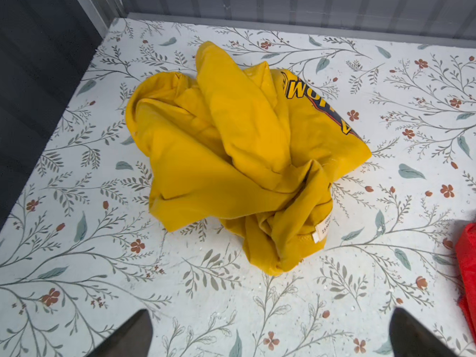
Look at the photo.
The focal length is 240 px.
How far left or right, up or down, and forward or back must the fingertips move to reach the yellow cloth seen at <249, 146>? 1.6 cm left; 1.8 cm up; 15.3 cm forward
